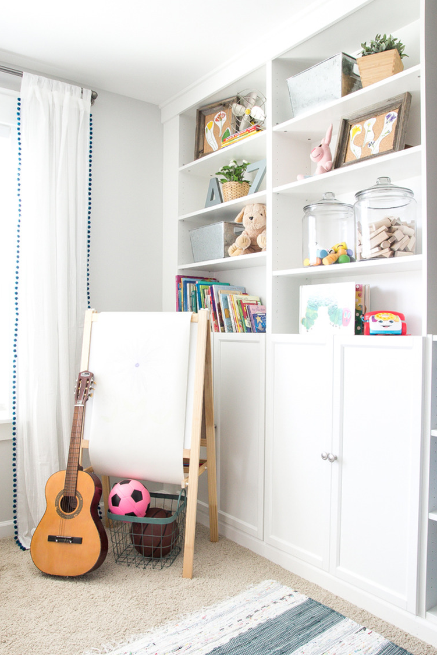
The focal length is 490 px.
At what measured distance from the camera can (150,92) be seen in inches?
118

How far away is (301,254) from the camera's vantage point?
8.24 feet

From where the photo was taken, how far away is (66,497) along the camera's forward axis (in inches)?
85.0

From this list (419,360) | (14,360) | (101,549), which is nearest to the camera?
(419,360)

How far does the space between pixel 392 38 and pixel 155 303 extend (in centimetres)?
194

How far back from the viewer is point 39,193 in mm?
2569

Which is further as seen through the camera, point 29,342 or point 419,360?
point 29,342

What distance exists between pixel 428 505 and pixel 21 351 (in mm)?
2007

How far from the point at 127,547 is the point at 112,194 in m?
2.02

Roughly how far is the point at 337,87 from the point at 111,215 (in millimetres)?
1509

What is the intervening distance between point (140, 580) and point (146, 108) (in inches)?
107

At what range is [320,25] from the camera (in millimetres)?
2110

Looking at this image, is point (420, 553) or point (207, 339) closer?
point (420, 553)

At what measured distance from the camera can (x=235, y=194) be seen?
2.74 meters

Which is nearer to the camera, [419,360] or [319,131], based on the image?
[419,360]

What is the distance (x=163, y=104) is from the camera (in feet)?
10.3

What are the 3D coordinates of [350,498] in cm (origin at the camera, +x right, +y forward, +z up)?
(53, 195, -69)

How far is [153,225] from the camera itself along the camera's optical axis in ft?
10.5

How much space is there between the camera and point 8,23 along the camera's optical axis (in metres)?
2.26

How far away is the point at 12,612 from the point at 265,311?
1.76m

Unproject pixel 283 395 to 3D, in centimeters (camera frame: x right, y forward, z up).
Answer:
(30, 226, -32)

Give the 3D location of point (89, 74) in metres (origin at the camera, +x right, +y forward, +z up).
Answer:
(-0.73, 2.76, 1.43)

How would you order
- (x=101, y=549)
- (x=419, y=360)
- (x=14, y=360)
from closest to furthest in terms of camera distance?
1. (x=419, y=360)
2. (x=101, y=549)
3. (x=14, y=360)
